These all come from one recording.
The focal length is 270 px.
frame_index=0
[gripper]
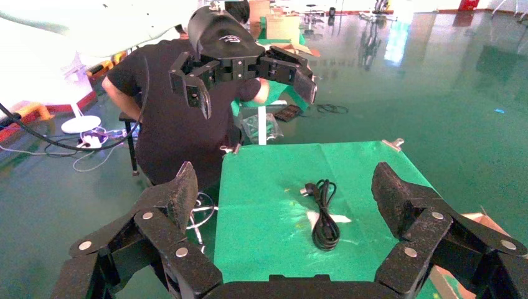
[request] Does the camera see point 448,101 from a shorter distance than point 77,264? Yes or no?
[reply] No
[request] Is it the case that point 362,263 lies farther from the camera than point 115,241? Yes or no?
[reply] Yes
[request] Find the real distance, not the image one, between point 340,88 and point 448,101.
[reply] 39.4 inches
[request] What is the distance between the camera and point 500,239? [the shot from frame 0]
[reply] 3.4 inches
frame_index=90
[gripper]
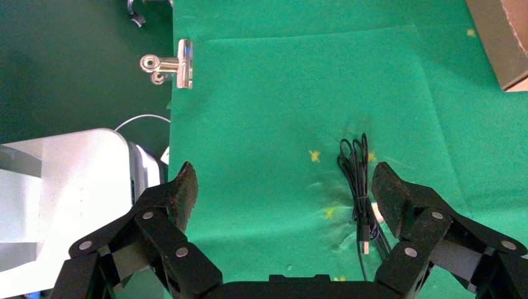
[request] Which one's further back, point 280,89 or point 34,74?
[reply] Point 34,74
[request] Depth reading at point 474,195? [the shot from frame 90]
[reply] 12.3 inches
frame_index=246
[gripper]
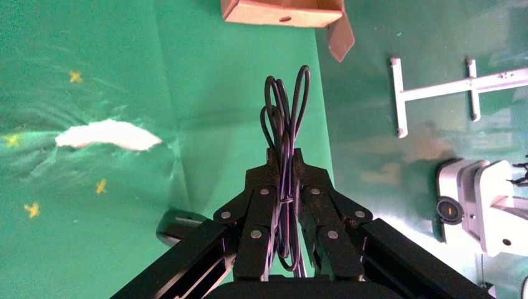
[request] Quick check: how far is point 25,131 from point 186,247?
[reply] 11.7 inches
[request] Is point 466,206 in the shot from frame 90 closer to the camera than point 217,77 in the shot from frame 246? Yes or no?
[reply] Yes
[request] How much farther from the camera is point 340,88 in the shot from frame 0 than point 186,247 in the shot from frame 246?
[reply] 107.8 inches
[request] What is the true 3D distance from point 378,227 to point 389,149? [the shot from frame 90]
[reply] 3.8 inches
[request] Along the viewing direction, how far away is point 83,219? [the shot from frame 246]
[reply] 11.9 inches
